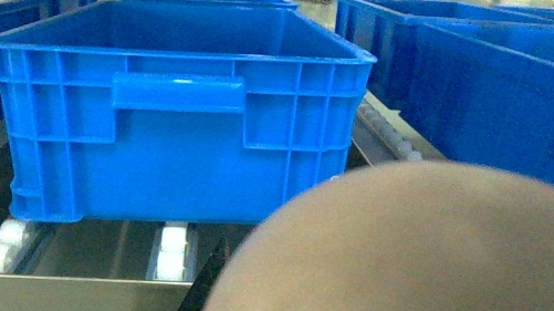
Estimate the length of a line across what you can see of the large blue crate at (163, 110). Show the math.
Physical span ≈ 28.8 cm
Edge pixels: (4, 110), (353, 112)
Apparent span = √((353 − 4)² + (112 − 110)²) = 349 px
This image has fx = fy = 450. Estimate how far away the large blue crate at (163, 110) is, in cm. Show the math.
Depth = focal length × physical span / apparent span = 450 × 28.8 / 349 = 37.1 cm
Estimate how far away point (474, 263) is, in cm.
6.3
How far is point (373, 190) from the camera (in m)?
0.078
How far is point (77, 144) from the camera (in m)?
0.377
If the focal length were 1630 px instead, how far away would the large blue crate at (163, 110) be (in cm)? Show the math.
Depth = focal length × physical span / apparent span = 1630 × 28.8 / 349 = 134.5 cm
